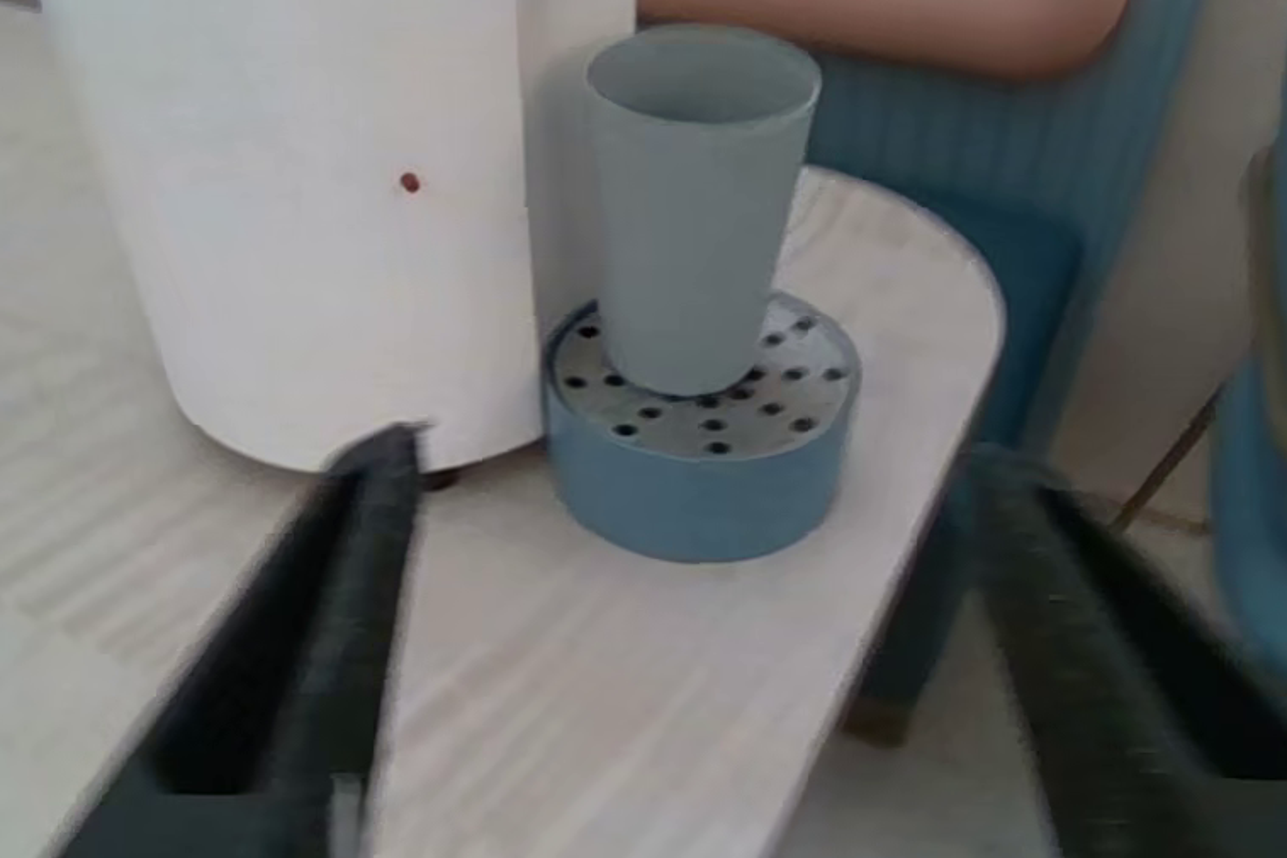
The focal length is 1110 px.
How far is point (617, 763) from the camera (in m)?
0.361
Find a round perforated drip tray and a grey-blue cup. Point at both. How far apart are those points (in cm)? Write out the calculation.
Round perforated drip tray: pixel (746, 422), depth ≈ 41.5 cm
Grey-blue cup: pixel (700, 87), depth ≈ 40.7 cm
Difference in the image plane ≈ 12.4 cm
Depth difference = 41.5 - 40.7 = 0.8 cm
Straight-line distance = sqrt(difference in the image plane^2 + depth difference^2) = sqrt(12.4^2 + 0.8^2) = 12.4 cm
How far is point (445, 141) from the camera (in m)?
0.370
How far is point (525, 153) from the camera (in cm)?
38.8
